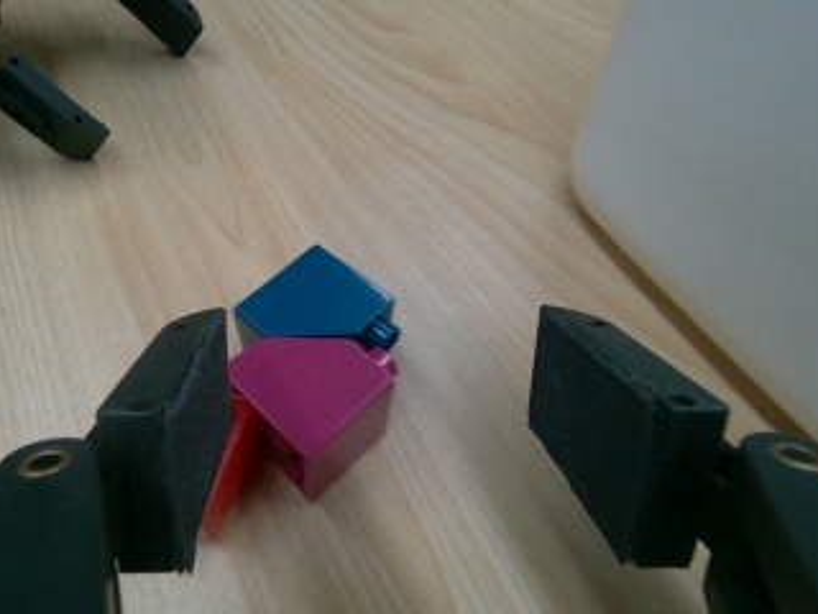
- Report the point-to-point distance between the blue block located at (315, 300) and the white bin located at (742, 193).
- 0.110 m.
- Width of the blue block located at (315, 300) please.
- 0.035 m.
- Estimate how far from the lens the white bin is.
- 0.137 m.
